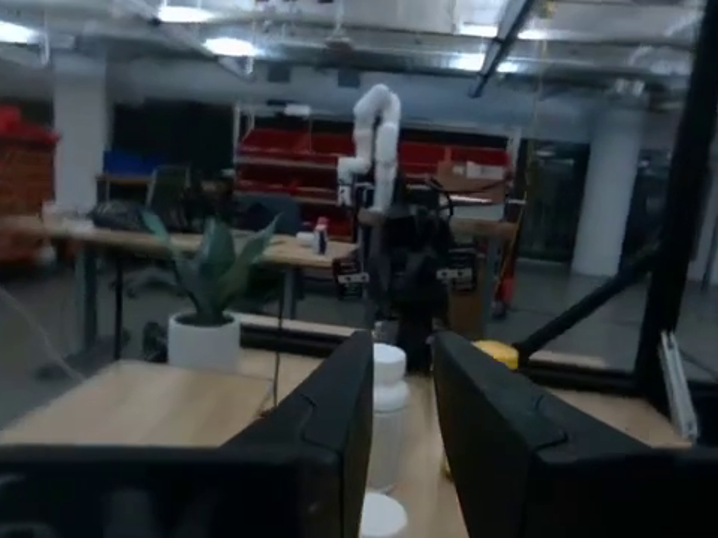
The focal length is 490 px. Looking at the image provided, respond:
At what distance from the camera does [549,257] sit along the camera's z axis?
471.2 centimetres

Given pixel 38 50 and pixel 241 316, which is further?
pixel 38 50

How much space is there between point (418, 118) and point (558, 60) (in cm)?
137.6

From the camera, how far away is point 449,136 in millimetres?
4624

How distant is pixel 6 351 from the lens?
9.047 feet

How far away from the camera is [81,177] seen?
15.047 feet

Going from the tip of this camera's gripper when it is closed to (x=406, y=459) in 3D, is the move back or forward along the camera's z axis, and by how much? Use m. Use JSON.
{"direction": "forward", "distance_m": 0.406}

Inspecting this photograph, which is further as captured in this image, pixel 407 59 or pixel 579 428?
pixel 407 59

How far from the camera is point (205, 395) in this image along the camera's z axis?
0.520 m

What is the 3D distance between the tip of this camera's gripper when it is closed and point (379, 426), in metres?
0.349

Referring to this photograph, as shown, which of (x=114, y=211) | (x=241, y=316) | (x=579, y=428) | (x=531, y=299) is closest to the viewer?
(x=579, y=428)

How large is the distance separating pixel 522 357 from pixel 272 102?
440.0cm

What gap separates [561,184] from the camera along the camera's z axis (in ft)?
15.070

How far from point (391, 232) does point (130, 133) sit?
15.633 feet

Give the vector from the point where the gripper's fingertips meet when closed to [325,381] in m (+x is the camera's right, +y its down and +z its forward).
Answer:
(-0.017, -0.002, -0.032)

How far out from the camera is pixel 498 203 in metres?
2.874

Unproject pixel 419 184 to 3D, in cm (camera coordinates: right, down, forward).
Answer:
(8.6, -12.0, 68.7)

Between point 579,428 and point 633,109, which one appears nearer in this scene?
point 579,428

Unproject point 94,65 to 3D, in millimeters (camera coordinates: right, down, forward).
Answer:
(-2465, -1907, 4532)

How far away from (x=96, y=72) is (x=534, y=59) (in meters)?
4.086

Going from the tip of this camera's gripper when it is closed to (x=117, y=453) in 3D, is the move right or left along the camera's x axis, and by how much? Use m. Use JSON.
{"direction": "left", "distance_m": 0.029}

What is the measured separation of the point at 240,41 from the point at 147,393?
4.700m

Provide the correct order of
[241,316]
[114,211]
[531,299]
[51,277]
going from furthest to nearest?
[51,277] > [531,299] > [114,211] > [241,316]

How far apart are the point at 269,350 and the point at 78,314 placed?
265.8 centimetres

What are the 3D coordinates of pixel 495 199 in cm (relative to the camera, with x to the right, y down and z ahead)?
(83.1, -42.2, 293.3)

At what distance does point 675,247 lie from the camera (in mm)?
707

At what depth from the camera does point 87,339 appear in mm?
2912
